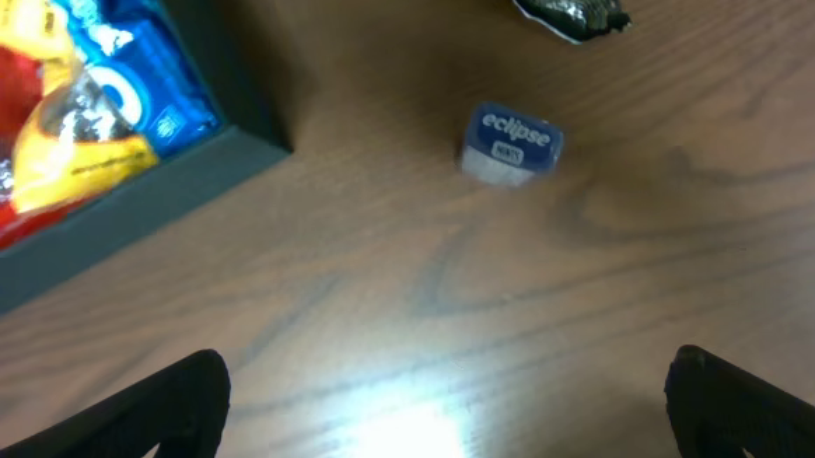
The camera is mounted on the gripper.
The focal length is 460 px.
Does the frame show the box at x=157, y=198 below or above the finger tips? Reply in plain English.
The box at x=157, y=198 appears above the finger tips in the frame.

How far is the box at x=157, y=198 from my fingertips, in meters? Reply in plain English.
About 0.184 m.

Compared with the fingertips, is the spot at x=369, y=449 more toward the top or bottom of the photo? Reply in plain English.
The spot at x=369, y=449 is closer to the bottom edge than the fingertips.

